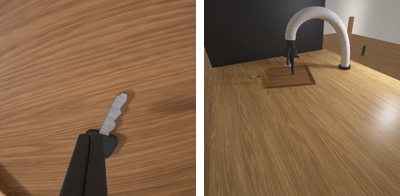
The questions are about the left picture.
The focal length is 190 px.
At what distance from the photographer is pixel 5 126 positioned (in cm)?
12.3

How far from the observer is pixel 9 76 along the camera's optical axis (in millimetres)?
101

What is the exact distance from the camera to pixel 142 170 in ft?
0.450

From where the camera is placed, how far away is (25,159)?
0.466 ft

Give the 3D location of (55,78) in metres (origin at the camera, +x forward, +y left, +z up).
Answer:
(0.099, 0.023, 0.010)

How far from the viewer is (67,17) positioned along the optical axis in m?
0.081

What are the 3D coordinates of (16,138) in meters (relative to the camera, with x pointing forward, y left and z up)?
(0.128, 0.061, -0.030)

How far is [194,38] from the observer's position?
0.081m

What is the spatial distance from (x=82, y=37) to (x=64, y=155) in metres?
0.088

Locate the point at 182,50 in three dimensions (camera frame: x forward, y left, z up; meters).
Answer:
(0.085, -0.043, 0.024)

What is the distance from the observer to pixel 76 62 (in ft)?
0.306

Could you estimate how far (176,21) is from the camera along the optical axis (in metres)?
0.078

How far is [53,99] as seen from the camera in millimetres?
107
